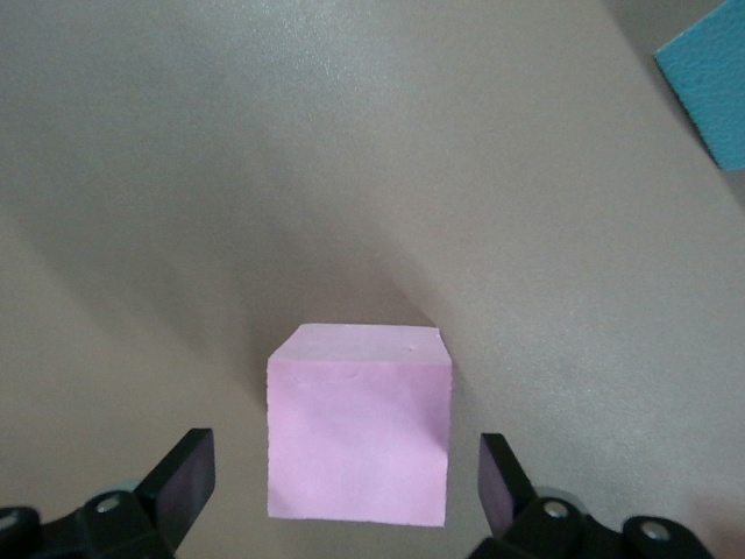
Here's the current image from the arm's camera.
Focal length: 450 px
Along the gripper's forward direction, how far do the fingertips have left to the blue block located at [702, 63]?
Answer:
The blue block located at [702, 63]: 18 mm.
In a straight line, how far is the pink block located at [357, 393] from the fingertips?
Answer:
The gap is 29 mm.
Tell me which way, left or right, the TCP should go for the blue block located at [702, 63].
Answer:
right
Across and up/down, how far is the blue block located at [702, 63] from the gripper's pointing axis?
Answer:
Go 133 mm to the right and 145 mm up.
